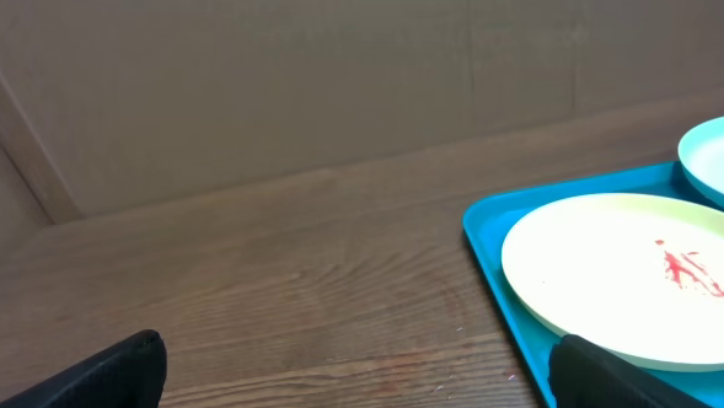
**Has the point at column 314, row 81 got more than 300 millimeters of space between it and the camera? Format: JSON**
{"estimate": true}

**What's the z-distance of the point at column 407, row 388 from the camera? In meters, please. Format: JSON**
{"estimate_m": 0.267}

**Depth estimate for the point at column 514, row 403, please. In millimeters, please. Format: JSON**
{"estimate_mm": 243}

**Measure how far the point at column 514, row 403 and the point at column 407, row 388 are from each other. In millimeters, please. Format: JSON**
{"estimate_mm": 68}

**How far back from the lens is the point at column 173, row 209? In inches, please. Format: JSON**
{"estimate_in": 23.8}

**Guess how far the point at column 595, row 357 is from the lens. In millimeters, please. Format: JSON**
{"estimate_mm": 80}

